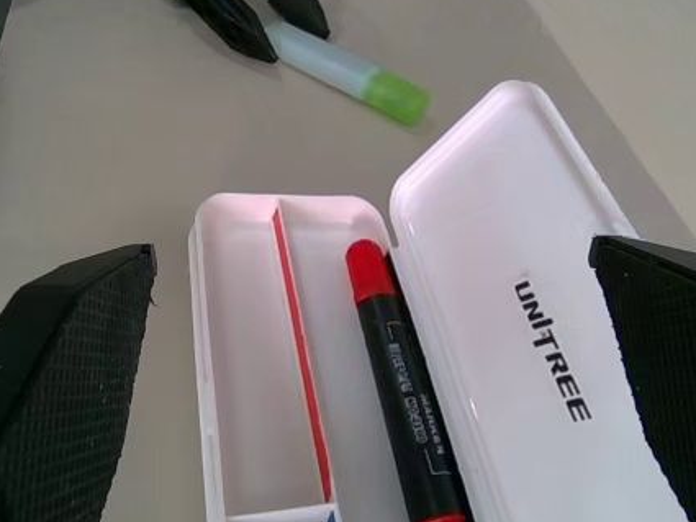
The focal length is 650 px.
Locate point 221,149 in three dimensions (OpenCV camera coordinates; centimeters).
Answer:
(-6.6, -5.8, 33.3)

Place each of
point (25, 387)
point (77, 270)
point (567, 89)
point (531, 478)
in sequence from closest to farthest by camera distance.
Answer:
point (25, 387) → point (77, 270) → point (531, 478) → point (567, 89)

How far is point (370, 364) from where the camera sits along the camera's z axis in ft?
0.86

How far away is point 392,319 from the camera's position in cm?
26.6

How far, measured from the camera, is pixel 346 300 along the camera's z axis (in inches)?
11.13

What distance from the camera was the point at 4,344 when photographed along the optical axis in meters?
0.07

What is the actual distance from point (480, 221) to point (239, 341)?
0.11m

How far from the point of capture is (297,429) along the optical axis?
24.2 centimetres

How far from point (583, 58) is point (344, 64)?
0.722 ft

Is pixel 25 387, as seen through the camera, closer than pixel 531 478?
Yes

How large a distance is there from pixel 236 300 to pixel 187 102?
13.8cm

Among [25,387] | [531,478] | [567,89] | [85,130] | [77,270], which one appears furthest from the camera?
[567,89]

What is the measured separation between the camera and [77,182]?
296 mm

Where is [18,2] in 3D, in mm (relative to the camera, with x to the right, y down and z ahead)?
(-197, -155, 368)

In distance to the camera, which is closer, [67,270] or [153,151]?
[67,270]

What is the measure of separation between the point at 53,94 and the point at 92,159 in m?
0.05

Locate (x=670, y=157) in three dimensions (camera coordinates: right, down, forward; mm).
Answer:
(217, -70, 436)

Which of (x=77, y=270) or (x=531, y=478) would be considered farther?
(x=531, y=478)

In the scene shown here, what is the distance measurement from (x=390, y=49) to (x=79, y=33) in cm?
19.9

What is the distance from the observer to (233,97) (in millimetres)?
361

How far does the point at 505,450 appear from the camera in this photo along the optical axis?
9.36 inches

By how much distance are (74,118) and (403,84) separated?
0.612ft

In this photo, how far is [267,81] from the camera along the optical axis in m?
0.38
